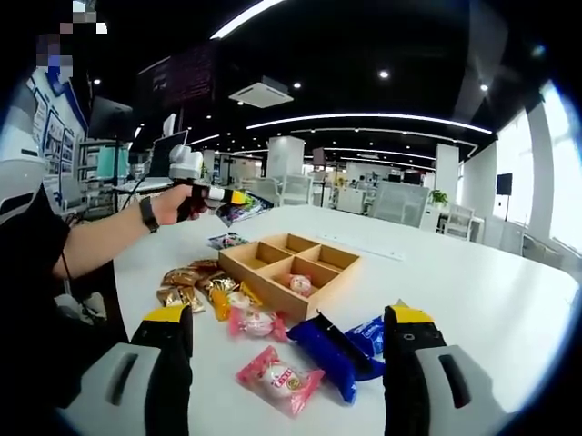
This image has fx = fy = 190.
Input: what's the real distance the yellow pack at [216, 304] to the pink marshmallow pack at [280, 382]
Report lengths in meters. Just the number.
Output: 0.153
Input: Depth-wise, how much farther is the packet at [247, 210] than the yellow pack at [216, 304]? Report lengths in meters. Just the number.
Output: 0.145
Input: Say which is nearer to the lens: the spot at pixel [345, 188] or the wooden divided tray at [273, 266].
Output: wooden divided tray at [273, 266]
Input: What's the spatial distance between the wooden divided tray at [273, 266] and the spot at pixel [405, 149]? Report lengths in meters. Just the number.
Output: 6.540
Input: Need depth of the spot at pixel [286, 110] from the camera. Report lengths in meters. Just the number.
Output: 4.290
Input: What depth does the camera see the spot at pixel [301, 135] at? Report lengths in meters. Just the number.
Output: 5.615
